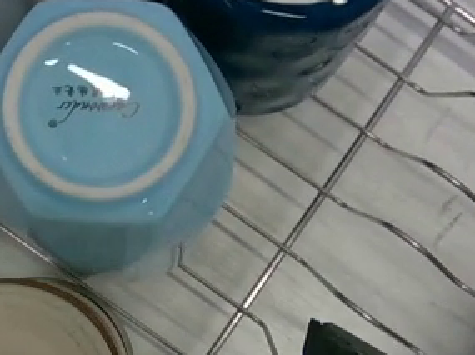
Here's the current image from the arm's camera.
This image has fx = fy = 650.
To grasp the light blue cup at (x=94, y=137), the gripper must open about 6.8 cm.
